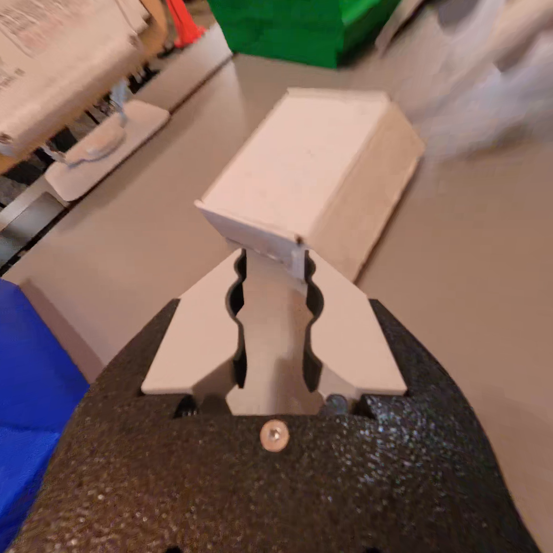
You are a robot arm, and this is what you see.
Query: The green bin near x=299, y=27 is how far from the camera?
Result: approximately 31.2 cm
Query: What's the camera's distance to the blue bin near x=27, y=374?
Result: approximately 17.0 cm
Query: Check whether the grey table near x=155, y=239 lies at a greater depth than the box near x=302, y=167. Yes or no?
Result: yes
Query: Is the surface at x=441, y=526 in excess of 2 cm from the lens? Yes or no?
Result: yes
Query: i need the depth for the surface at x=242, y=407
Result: approximately 17.0 cm
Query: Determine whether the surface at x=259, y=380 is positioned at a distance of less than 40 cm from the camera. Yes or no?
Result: yes
